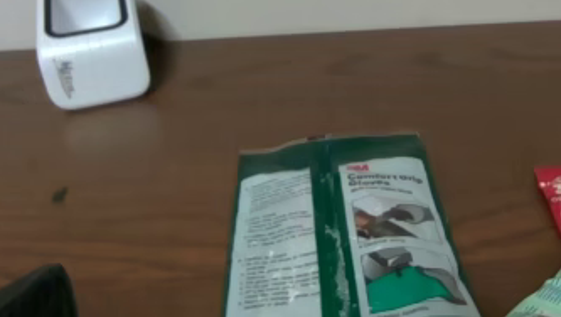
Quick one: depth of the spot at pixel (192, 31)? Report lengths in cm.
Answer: 61.9 centimetres
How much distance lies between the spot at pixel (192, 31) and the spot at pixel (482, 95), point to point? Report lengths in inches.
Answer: 12.9 inches
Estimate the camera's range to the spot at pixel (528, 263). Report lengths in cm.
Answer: 30.7 centimetres
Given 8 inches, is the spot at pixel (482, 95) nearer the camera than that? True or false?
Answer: false
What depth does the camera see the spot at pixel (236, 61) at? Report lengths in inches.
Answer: 22.2 inches
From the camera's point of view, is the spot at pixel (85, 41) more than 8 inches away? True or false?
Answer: true
